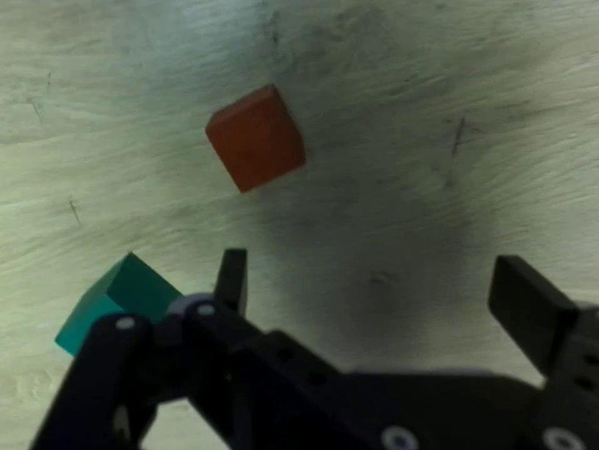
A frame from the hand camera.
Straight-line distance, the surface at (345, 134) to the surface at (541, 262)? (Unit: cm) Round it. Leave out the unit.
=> 16
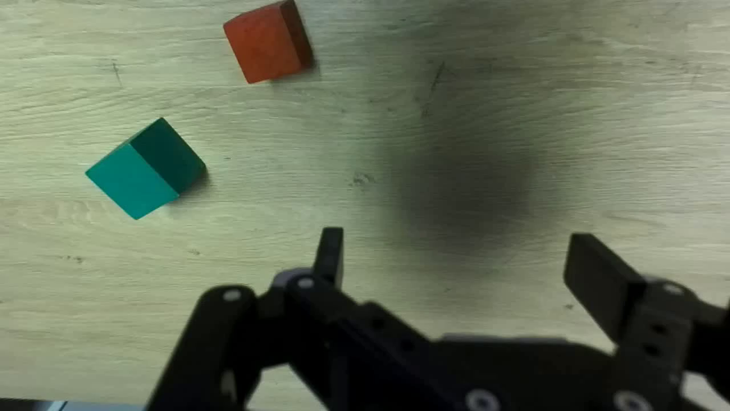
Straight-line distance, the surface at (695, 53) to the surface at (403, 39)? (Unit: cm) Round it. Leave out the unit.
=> 20
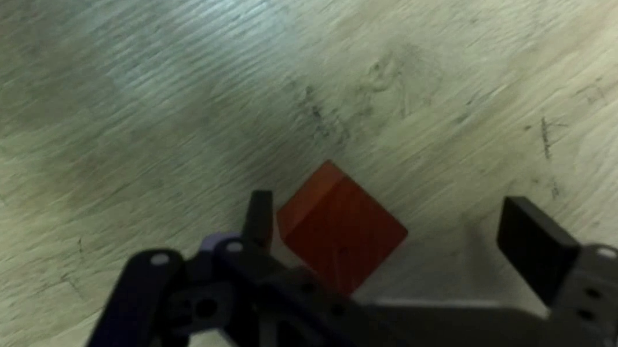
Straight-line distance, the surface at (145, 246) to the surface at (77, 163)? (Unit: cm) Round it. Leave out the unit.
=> 5
